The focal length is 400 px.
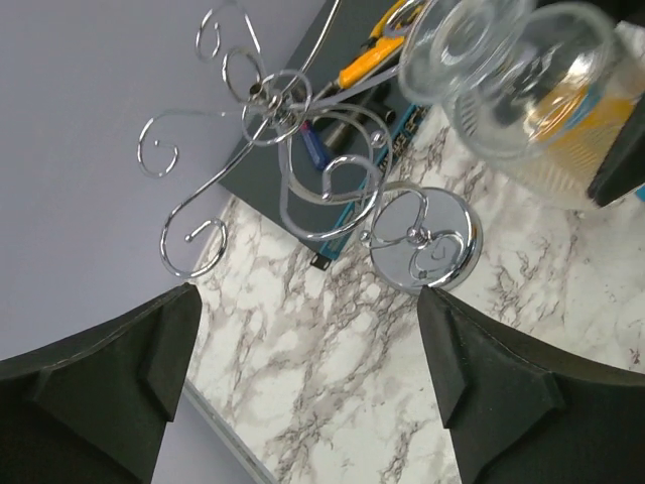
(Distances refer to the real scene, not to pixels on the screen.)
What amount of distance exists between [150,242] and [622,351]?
0.68 metres

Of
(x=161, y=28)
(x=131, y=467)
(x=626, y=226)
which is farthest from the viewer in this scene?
(x=161, y=28)

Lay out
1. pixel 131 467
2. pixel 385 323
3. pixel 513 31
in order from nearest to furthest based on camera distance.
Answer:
pixel 131 467, pixel 513 31, pixel 385 323

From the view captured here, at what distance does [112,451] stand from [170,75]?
0.63 metres

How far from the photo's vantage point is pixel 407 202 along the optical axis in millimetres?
542

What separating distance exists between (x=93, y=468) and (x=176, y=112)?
637 mm

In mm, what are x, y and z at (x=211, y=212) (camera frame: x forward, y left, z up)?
(749, 217, 66)

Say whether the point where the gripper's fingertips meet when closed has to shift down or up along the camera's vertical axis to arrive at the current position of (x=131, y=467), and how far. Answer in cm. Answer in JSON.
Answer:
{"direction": "down", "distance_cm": 3.5}

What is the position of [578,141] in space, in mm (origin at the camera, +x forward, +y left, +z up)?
(150, -97, 40)

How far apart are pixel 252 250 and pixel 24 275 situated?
0.33 m

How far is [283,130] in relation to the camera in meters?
0.27

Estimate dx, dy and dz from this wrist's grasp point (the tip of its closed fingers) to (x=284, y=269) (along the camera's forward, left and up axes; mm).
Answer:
(488, 59, -18)

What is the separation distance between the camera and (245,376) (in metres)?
0.62

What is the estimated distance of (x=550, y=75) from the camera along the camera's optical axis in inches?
5.68

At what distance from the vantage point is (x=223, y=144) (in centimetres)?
71.1

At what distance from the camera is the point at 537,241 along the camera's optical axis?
453 millimetres

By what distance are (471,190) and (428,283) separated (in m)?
0.14

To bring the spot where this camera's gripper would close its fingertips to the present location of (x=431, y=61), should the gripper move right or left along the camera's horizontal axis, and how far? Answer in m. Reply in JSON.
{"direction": "right", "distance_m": 0.046}

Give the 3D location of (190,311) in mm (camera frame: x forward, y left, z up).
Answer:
(140, 48, -23)

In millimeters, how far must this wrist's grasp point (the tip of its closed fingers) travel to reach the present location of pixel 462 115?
99

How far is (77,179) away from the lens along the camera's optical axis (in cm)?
56.7

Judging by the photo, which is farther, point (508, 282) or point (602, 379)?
point (508, 282)

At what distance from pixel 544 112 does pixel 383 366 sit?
0.41 m

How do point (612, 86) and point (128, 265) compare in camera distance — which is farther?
point (128, 265)

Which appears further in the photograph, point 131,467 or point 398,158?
point 398,158

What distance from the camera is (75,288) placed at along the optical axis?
62.2 centimetres

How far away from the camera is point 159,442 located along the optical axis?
4.52 inches
